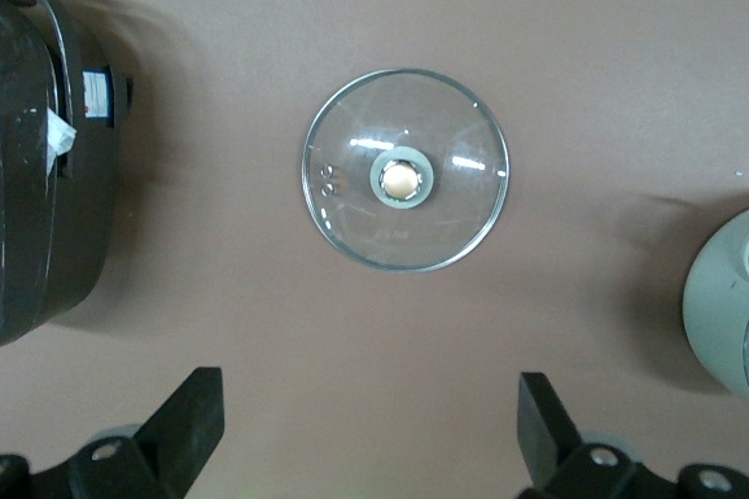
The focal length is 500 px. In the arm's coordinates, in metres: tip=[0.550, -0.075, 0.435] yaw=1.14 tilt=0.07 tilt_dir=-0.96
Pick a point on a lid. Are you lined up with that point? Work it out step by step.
Lid: at (406, 163)
Spot straight below the gripper: (407, 209)
Error right in the picture ~ 0.000 m
Error up in the picture ~ 0.053 m
Picture right, in the arm's axes = (cos(yaw), sin(yaw)) = (cos(1.14), sin(1.14)) = (0.418, 0.909)
Picture up, in the arm's axes = (-sin(yaw), cos(yaw)) = (-0.909, 0.418)
Move = error right * picture right + error up * picture up = 0.000 * (0.418, 0.909) + 0.053 * (-0.909, 0.418) = (-0.048, 0.022) m
Goal = tip + move = (0.550, -0.075) + (-0.048, 0.022) = (0.502, -0.053) m
Length of the move = sqrt((-0.048)**2 + 0.022**2) = 0.053 m
Lined up (within 0.02 m)? 0.053 >= 0.02, so no
